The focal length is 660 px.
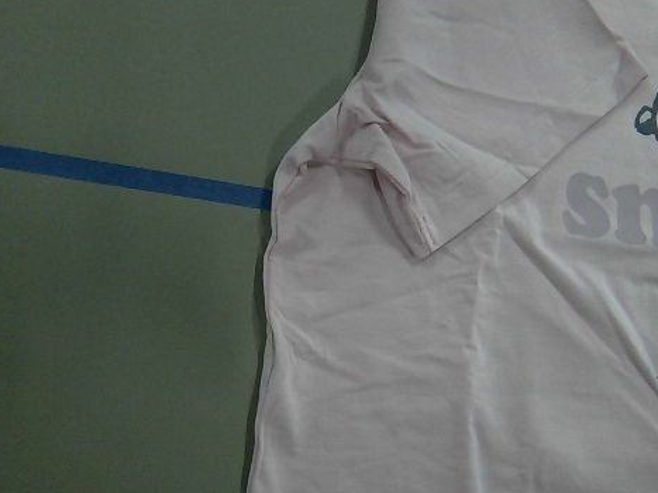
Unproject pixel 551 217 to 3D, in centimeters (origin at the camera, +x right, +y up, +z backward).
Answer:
(11.2, 1.5, -32.8)

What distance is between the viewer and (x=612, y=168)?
34.4 cm

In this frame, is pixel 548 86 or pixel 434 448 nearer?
pixel 434 448

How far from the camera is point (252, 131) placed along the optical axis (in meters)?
0.309

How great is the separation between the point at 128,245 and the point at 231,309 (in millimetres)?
52

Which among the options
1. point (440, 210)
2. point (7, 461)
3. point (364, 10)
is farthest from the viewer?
point (364, 10)

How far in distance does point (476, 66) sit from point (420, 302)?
128mm

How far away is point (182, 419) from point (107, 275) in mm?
69

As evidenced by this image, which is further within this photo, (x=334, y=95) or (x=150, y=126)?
(x=334, y=95)

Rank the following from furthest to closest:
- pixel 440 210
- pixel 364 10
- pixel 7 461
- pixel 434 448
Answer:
pixel 364 10, pixel 440 210, pixel 434 448, pixel 7 461

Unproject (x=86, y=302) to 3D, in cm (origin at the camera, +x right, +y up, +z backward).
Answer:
(-10.2, -2.4, -27.7)

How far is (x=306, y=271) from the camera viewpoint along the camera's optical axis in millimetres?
296

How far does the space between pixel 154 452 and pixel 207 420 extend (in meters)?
0.025

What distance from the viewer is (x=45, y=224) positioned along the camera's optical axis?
28.2 cm

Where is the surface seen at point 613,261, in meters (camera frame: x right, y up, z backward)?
(0.145, -0.008, -0.330)

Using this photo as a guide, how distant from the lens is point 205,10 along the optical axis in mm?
318

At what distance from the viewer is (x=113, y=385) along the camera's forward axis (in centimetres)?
27.2

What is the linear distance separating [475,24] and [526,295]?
0.474 feet

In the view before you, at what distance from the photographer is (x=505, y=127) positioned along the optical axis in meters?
0.334

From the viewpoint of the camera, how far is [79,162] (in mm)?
290

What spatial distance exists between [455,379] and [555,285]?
71 mm

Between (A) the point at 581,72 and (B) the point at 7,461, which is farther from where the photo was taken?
(A) the point at 581,72

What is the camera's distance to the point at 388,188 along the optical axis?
0.313 metres
